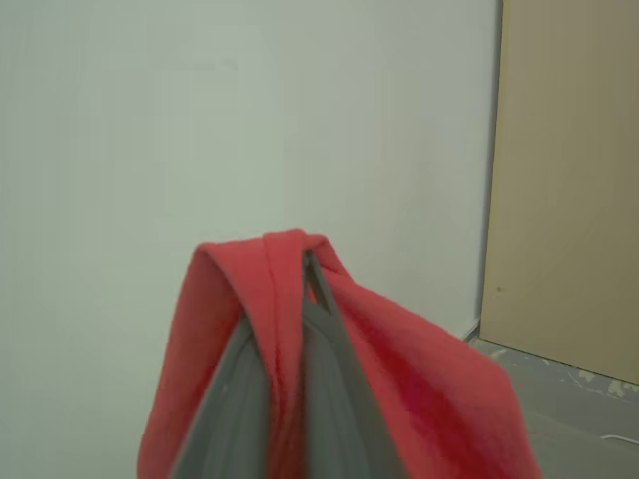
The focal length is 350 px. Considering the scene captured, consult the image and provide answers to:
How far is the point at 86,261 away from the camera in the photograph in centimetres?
33.8

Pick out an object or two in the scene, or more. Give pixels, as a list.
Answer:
- beige panel (610, 178)
- garment (440, 377)

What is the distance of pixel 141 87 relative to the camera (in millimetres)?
358

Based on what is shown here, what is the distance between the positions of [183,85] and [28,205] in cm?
20.9

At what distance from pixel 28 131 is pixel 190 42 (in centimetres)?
20.2

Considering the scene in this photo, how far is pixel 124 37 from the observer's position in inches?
13.41

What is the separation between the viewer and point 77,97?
0.315 meters

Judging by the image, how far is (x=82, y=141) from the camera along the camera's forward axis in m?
0.322

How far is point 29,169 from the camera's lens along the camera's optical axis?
11.55 inches

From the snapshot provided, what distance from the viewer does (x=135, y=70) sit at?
1.151 ft

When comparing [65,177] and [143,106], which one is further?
[143,106]

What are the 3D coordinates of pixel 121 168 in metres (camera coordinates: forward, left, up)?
(0.352, 0.211, 0.077)

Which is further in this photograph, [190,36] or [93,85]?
[190,36]

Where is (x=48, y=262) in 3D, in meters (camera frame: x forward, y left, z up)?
(0.315, 0.268, -0.023)

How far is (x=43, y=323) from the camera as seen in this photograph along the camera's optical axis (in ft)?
1.038

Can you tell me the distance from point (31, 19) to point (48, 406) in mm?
379

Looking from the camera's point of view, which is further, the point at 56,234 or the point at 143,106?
the point at 143,106

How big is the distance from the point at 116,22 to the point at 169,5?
0.066 meters
